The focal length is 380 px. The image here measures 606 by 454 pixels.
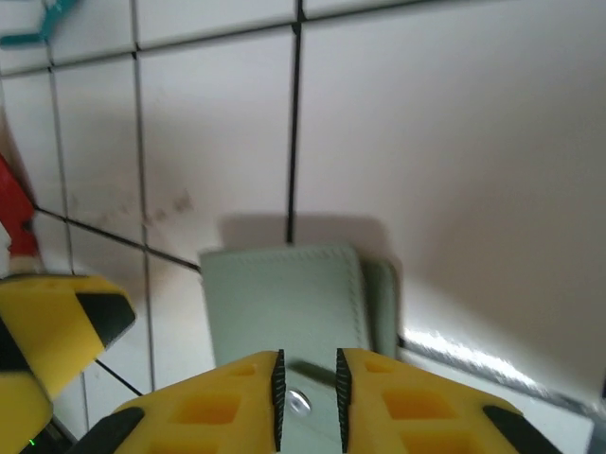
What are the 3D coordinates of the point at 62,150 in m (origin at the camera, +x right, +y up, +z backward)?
(-0.160, 0.054, -0.248)

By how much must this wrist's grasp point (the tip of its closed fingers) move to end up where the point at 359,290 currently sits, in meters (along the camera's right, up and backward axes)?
(0.015, 0.017, -0.018)

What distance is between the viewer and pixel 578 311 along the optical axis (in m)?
0.090

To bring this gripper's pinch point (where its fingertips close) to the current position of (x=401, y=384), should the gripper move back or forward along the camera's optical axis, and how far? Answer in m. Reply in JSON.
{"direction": "back", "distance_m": 0.023}

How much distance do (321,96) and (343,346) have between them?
0.081 meters

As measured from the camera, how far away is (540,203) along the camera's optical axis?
0.299ft

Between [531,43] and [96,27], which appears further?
[96,27]

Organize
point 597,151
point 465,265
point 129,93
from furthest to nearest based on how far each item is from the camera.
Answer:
1. point 129,93
2. point 465,265
3. point 597,151

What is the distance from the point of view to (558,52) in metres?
0.084

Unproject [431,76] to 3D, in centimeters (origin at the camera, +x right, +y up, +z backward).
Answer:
(3.5, 4.2, -10.2)

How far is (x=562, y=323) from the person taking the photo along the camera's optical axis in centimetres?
9.2

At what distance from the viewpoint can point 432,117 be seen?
0.103 m

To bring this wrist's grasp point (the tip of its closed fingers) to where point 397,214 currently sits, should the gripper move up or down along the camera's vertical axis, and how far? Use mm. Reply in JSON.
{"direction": "up", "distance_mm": 40}

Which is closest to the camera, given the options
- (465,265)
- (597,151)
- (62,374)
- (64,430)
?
(597,151)

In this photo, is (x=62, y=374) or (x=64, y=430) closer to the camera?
(x=62, y=374)

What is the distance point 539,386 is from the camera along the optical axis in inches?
3.85

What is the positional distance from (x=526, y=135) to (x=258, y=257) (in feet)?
0.283

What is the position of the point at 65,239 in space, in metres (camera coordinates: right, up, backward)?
(-0.171, -0.006, -0.268)

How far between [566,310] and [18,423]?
14.5cm

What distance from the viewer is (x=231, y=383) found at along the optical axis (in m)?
0.072

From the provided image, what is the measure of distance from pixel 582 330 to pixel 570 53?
0.213 feet

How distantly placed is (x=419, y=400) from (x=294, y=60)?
11.0cm

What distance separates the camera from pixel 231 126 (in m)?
0.150

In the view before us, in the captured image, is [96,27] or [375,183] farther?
[96,27]

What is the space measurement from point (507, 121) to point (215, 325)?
12.1cm

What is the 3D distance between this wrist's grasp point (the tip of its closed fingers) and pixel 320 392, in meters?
0.035

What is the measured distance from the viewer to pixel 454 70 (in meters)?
0.098
